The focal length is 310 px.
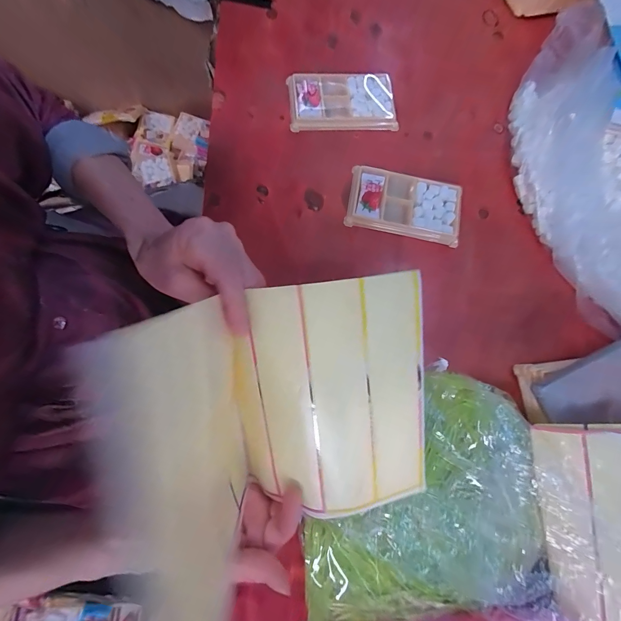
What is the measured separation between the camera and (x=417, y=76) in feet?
1.381

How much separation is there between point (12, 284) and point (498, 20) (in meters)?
0.693

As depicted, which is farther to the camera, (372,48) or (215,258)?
(372,48)

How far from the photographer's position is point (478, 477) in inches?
10.59

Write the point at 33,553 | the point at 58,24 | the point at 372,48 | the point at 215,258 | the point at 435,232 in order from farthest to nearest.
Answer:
the point at 58,24 > the point at 372,48 > the point at 435,232 > the point at 33,553 > the point at 215,258

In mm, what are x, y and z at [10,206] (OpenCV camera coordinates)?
(-255, -88, 267)

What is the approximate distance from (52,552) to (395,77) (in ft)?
2.030

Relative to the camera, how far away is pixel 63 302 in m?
0.312

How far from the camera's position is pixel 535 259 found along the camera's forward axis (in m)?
0.388

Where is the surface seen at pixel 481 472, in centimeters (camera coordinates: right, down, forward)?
(14.7, 13.9, 27.0)

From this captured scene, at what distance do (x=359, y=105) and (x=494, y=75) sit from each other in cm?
22.1

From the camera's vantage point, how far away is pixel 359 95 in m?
0.407

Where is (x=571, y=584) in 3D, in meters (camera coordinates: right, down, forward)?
(0.192, 0.202, 0.232)

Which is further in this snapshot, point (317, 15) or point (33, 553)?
point (317, 15)

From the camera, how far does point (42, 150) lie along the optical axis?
0.278 m

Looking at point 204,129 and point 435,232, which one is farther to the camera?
point 204,129

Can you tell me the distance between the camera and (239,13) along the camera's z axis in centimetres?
42.3

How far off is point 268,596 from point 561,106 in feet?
2.086

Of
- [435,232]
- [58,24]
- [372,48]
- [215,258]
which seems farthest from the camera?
[58,24]

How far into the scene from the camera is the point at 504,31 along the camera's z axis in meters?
0.466

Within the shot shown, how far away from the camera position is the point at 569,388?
328 millimetres

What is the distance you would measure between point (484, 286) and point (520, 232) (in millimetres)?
91

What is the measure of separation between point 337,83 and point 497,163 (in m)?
0.229
